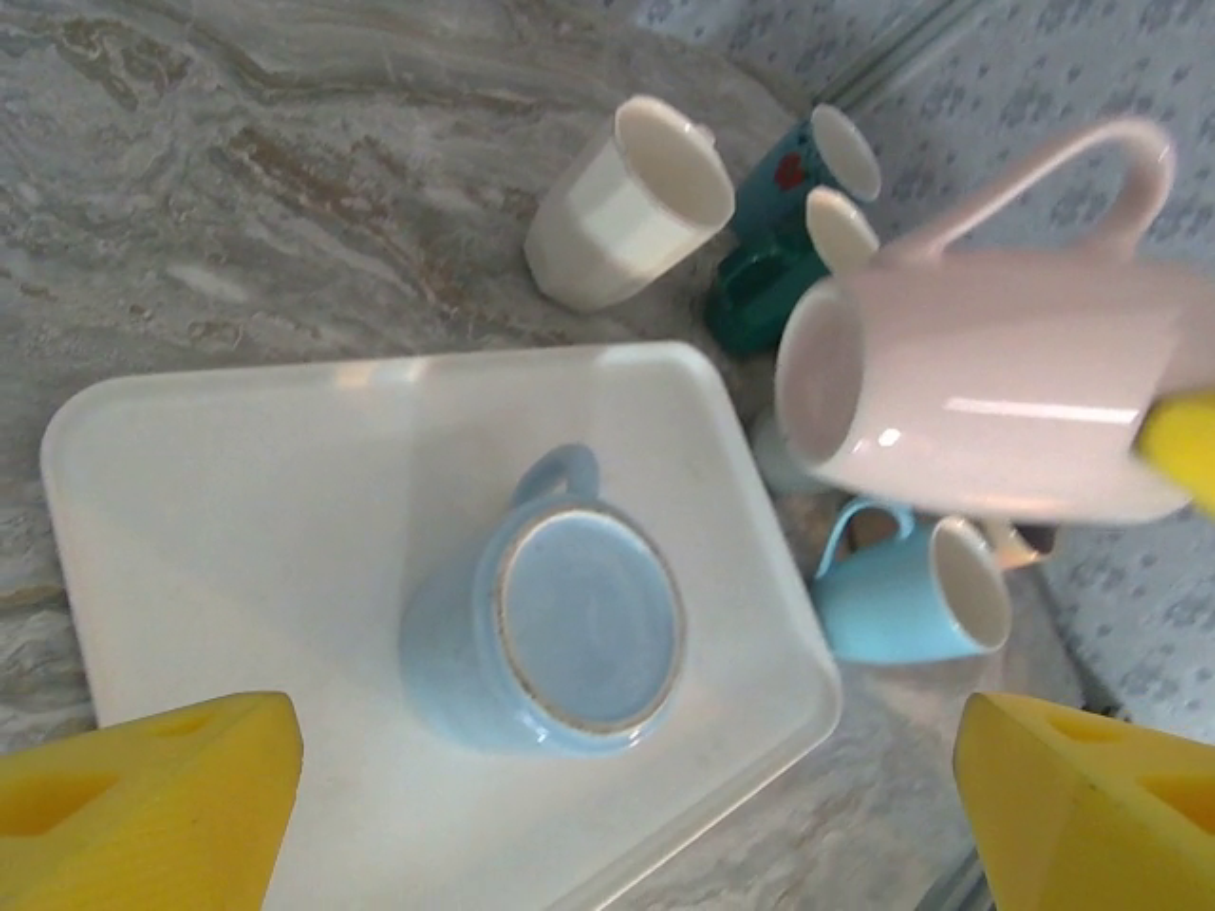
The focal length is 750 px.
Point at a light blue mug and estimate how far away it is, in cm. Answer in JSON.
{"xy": [542, 640], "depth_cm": 27.3}
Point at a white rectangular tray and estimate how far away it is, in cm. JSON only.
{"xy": [251, 517], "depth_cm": 30.6}
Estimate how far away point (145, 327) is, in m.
0.310
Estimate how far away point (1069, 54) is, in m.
0.711
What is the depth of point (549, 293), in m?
0.453
